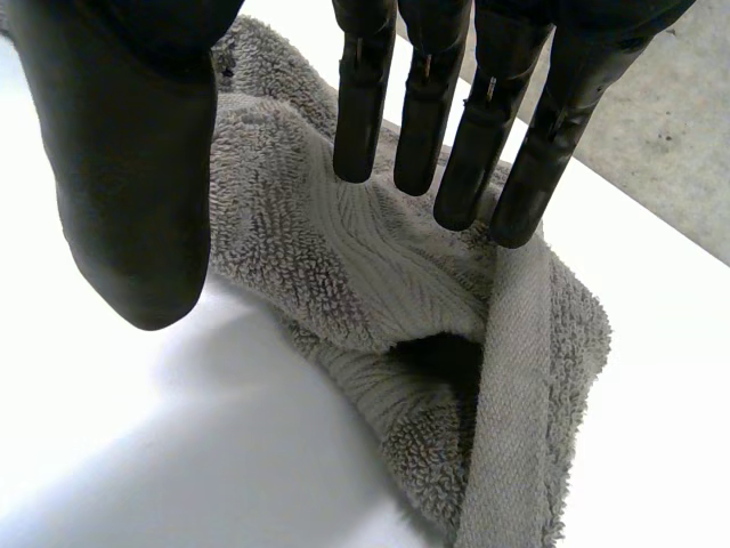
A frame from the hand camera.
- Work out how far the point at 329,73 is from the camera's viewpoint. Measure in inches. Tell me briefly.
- The point at 329,73 lies at roughly 19.4 inches from the camera.
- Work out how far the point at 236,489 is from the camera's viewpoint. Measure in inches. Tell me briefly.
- The point at 236,489 lies at roughly 8.7 inches from the camera.
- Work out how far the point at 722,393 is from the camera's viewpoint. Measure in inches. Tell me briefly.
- The point at 722,393 lies at roughly 14.3 inches from the camera.
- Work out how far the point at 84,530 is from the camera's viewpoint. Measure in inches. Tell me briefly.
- The point at 84,530 lies at roughly 7.8 inches from the camera.
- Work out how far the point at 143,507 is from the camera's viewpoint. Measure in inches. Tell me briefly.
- The point at 143,507 lies at roughly 8.2 inches from the camera.
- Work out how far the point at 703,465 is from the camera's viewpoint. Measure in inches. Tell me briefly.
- The point at 703,465 lies at roughly 12.1 inches from the camera.
